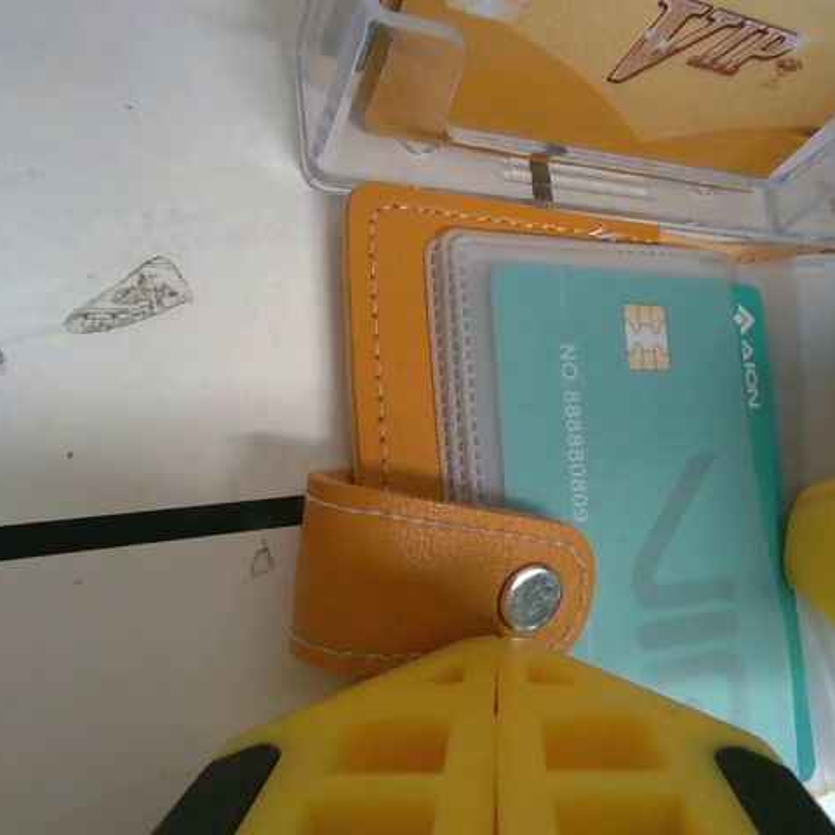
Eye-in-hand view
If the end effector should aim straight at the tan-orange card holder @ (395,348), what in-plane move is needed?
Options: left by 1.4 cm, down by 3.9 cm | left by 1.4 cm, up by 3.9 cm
left by 1.4 cm, up by 3.9 cm
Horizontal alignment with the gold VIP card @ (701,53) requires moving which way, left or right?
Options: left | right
right
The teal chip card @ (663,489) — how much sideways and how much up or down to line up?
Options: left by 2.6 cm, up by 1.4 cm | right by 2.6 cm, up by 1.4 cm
right by 2.6 cm, up by 1.4 cm
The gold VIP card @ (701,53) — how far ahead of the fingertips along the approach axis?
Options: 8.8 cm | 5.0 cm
5.0 cm
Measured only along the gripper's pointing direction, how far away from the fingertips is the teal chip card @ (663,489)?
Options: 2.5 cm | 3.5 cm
2.5 cm
